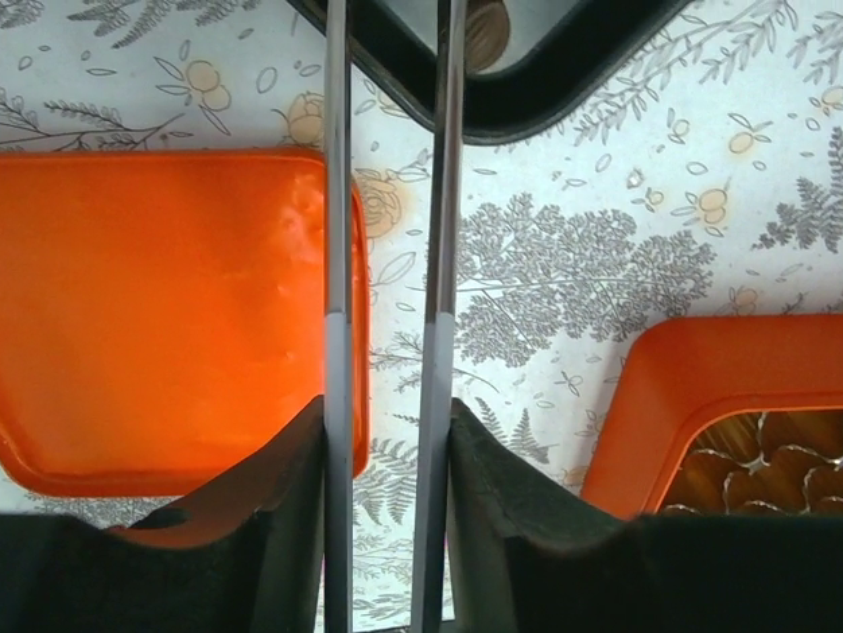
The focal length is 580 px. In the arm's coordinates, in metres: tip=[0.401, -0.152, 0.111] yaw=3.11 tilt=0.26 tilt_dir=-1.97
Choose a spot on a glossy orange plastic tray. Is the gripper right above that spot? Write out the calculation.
Glossy orange plastic tray: at (103, 276)
Spot straight below the gripper: (367, 228)
Offset right in the picture ≈ -0.110 m
Offset up in the picture ≈ -0.019 m
Picture right, in the arm's axes = (cos(yaw), sin(yaw)) = (cos(3.11), sin(3.11)) = (-1.000, 0.032)
Picture up, in the arm's axes = (-sin(yaw), cos(yaw)) = (-0.032, -1.000)
Move = offset right * picture right + offset up * picture up = -0.110 * (-1.000, 0.032) + (-0.019) * (-0.032, -1.000) = (0.111, 0.015) m
Target = tip + move = (0.401, -0.152) + (0.111, 0.015) = (0.512, -0.137) m
Distance to move = sqrt(0.111^2 + 0.015^2) = 0.112 m
Lined up (within 0.02 m)? 0.112 >= 0.02, so no
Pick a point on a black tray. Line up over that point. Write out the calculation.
Black tray: at (594, 32)
Spot straight below the gripper: (367, 228)
Offset right in the picture ≈ 0.074 m
Offset up in the picture ≈ 0.071 m
Picture right, in the arm's axes = (cos(yaw), sin(yaw)) = (cos(3.11), sin(3.11)) = (-1.000, 0.032)
Picture up, in the arm's axes = (-sin(yaw), cos(yaw)) = (-0.032, -1.000)
Move = offset right * picture right + offset up * picture up = 0.074 * (-1.000, 0.032) + 0.071 * (-0.032, -1.000) = (-0.076, -0.069) m
Target = tip + move = (0.401, -0.152) + (-0.076, -0.069) = (0.325, -0.221) m
Distance to move = sqrt((-0.076)^2 + (-0.069)^2) = 0.103 m
Lined up before moving (within 0.02 m)? 0.103 >= 0.02, so no
